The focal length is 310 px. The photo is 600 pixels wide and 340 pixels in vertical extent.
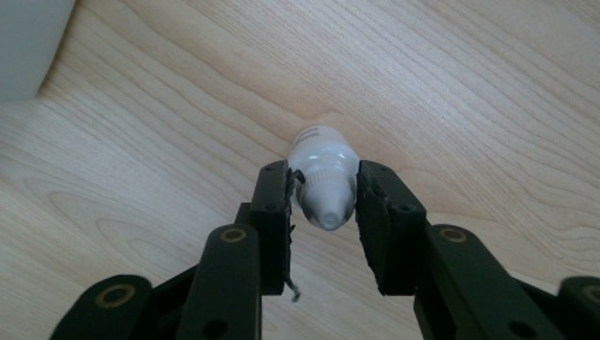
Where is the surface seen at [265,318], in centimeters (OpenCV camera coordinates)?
(-2.1, 9.3, 19.2)

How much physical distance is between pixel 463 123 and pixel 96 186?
20.0 centimetres

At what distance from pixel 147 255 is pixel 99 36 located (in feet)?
0.398

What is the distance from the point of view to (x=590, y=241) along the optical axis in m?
0.172

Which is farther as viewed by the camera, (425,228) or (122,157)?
(122,157)

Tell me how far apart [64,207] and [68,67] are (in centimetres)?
7.9

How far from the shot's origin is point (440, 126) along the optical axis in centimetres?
15.7

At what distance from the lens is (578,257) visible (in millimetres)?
175

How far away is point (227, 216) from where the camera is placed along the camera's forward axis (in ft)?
0.570

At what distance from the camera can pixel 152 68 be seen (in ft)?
0.502

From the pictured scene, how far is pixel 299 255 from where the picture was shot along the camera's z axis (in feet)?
0.588

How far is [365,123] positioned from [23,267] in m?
0.221

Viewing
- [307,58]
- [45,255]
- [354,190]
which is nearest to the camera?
[354,190]

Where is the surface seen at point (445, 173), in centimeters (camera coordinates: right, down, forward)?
(7.8, 0.2, 16.3)

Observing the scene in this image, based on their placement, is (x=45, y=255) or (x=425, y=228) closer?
(x=425, y=228)

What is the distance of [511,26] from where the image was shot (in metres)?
0.143

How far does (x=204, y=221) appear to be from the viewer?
0.175 m
